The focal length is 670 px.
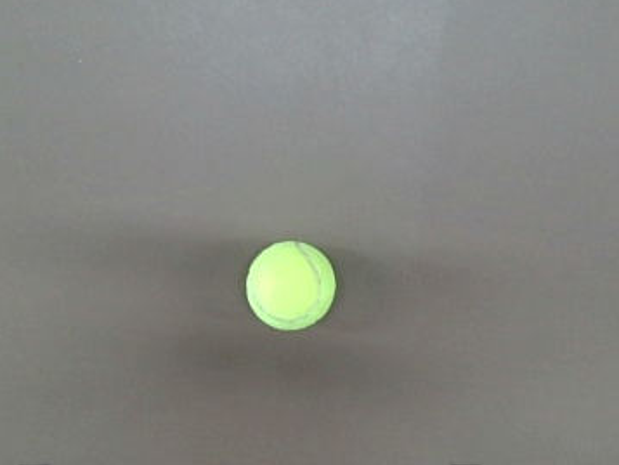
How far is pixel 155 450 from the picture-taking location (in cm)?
56.1

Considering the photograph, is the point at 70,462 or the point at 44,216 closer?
the point at 44,216

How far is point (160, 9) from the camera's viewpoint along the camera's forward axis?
49.9cm

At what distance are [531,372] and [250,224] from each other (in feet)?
0.842

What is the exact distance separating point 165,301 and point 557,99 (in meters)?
0.342

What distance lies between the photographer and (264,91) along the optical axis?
1.672 ft

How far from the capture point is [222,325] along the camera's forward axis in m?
0.542

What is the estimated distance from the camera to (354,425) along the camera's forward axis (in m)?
0.557

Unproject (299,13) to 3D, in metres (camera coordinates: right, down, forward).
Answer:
(-0.008, -0.164, 0.499)

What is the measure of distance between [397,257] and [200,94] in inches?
7.83

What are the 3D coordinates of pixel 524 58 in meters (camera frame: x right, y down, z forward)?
(0.161, -0.131, 0.506)

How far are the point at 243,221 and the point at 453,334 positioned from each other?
0.191 metres

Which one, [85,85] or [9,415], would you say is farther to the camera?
[9,415]

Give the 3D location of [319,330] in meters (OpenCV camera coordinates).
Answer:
(0.008, 0.079, 0.543)

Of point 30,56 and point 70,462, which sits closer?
point 30,56

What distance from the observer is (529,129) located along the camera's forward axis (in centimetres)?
51.5

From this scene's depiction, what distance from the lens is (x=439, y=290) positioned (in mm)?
538

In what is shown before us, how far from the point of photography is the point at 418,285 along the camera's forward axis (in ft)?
1.762

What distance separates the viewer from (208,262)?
53.3cm

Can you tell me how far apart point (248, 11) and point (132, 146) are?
5.35 inches

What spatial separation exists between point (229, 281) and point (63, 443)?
20.0cm
